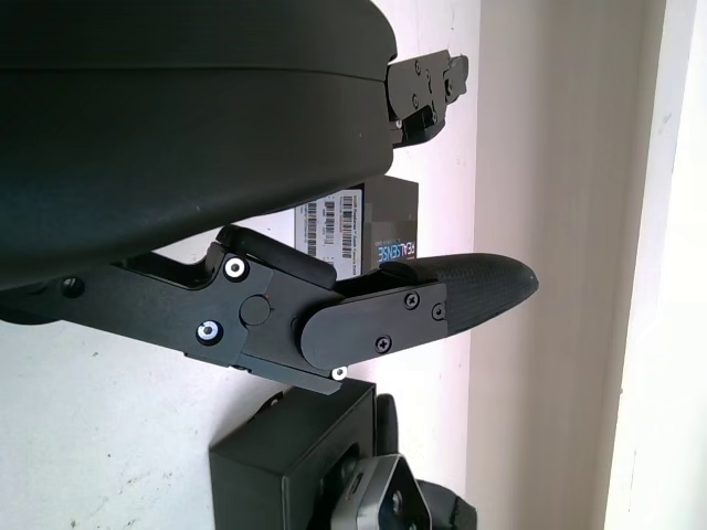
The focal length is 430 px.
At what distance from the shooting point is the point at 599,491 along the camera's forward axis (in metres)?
0.336

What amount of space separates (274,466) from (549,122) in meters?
0.299

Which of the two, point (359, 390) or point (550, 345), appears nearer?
point (359, 390)

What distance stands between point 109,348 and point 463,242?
27.0 cm

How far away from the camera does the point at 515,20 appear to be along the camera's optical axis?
1.011 feet

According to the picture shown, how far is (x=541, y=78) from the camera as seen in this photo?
0.308m

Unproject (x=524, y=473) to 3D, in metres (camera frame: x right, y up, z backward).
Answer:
(0.146, -0.181, -0.366)

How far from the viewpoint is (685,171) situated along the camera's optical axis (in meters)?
0.276

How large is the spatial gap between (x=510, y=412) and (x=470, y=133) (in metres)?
0.230

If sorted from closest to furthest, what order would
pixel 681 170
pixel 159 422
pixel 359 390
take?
pixel 159 422 → pixel 359 390 → pixel 681 170

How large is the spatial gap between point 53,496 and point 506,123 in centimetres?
33.1

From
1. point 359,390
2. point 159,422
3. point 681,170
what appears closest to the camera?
point 159,422

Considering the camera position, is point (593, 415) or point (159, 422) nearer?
point (159, 422)

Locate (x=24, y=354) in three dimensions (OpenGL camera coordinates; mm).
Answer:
(-60, -17, -78)

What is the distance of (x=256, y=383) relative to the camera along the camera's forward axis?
0.443ft

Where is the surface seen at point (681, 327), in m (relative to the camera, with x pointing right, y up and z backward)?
(0.236, -0.048, -0.309)

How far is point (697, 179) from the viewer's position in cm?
28.4

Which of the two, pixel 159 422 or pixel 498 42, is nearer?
pixel 159 422

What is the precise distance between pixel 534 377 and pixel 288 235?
0.283 metres

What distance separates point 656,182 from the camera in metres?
0.277

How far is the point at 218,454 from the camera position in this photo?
118mm

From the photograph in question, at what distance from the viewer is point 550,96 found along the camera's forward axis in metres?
0.308

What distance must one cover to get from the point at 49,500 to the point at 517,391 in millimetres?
338
